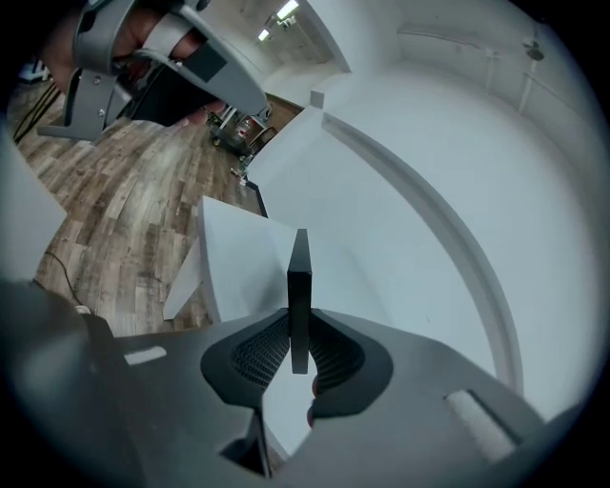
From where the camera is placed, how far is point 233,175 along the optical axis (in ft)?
5.662

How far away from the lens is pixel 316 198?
1.318 m

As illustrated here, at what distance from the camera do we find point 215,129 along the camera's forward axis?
5.890 ft

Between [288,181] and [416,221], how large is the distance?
133.6 centimetres

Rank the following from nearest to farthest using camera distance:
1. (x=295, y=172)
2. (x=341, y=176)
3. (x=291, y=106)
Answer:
(x=341, y=176) < (x=295, y=172) < (x=291, y=106)

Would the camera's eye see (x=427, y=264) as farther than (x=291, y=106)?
No

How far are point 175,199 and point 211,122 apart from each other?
2.492m

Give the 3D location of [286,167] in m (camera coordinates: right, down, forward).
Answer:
(-0.212, -0.909, 1.678)

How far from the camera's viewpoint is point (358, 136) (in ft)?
3.738

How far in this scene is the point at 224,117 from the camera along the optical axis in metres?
2.228

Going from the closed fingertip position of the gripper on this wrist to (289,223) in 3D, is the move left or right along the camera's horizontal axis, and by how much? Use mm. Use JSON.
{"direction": "left", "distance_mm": 138}

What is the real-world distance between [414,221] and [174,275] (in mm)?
1497

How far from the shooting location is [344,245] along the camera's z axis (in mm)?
1073

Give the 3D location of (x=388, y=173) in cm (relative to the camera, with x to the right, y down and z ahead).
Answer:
(66.3, -51.6, 97.0)

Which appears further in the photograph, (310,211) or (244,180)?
(244,180)

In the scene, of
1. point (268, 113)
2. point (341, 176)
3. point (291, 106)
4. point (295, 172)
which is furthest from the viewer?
point (268, 113)

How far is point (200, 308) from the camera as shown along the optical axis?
25.60 inches

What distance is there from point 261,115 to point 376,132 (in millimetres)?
2662

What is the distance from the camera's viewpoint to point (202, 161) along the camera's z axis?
1370 mm

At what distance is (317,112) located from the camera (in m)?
1.375

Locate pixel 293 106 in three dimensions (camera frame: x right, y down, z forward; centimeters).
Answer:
(-18.8, -243.8, 205.7)

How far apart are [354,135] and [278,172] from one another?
0.995 metres

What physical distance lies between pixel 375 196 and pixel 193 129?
2.668 metres

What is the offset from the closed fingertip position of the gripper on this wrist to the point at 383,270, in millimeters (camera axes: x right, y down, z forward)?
(548, 151, 779)

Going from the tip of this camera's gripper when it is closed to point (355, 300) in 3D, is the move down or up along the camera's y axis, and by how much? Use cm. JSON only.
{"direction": "down", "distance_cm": 21.5}

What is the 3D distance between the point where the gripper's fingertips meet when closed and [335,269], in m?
0.536
